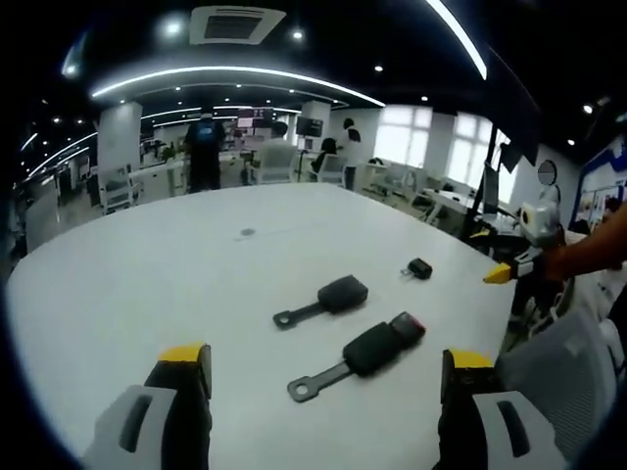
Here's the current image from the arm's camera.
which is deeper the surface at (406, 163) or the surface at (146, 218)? The surface at (406, 163)
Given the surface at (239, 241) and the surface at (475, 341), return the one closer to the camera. The surface at (475, 341)
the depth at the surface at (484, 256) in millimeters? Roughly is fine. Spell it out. Five hundred eighty-six millimetres
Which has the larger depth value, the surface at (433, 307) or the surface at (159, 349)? The surface at (433, 307)
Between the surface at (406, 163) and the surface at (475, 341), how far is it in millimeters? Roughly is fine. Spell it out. Four thousand three hundred twenty-four millimetres
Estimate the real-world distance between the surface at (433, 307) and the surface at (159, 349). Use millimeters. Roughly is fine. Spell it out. Four hundred fifty-two millimetres
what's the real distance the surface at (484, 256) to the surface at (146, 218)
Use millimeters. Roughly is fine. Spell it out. One thousand two hundred twelve millimetres
